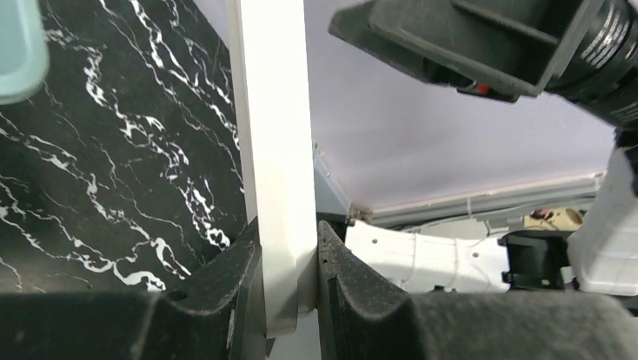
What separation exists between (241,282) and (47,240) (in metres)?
0.336

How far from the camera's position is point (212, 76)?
1.831 feet

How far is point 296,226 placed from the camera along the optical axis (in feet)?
0.369

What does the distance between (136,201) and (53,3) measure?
0.225 meters

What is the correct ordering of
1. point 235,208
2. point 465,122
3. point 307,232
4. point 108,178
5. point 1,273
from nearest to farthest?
point 307,232, point 1,273, point 108,178, point 235,208, point 465,122

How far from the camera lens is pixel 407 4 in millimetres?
157

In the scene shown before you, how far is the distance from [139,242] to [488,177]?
2.107 ft

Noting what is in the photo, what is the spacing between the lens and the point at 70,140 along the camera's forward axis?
1.175 feet

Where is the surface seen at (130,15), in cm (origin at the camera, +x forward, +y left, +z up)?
(44.9, 23.5, 20.6)

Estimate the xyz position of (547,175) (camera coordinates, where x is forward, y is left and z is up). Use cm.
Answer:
(72.6, -42.8, 0.9)

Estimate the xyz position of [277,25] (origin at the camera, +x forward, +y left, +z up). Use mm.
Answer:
(100, 11, 42)

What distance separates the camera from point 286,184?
109 millimetres

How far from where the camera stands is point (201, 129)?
0.515 metres

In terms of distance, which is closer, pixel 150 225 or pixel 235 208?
pixel 150 225

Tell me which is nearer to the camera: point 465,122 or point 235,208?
point 235,208

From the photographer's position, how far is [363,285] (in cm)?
7.9

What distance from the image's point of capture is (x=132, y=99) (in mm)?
429

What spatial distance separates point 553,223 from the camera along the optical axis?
70.6 cm

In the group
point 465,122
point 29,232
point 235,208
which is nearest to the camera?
point 29,232

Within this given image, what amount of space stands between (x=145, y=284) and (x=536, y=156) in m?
0.673

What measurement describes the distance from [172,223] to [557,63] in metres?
0.406

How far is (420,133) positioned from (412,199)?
0.192 meters
